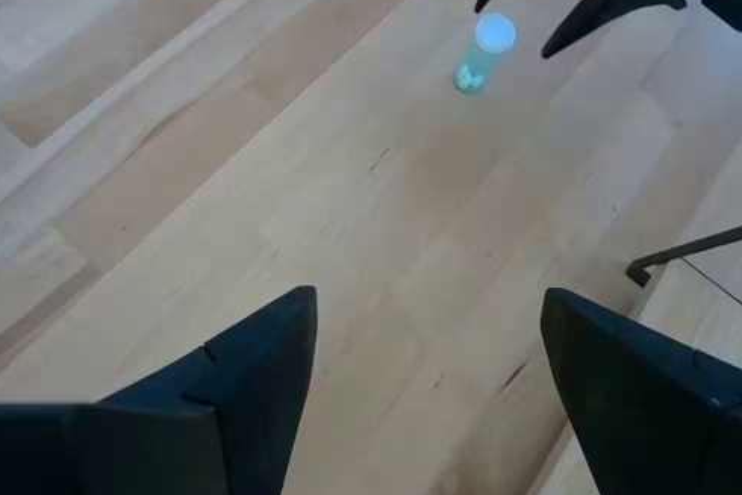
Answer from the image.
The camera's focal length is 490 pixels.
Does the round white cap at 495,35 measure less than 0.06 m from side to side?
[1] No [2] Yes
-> [2] Yes
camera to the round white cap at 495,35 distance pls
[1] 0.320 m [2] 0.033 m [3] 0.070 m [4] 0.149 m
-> [1] 0.320 m
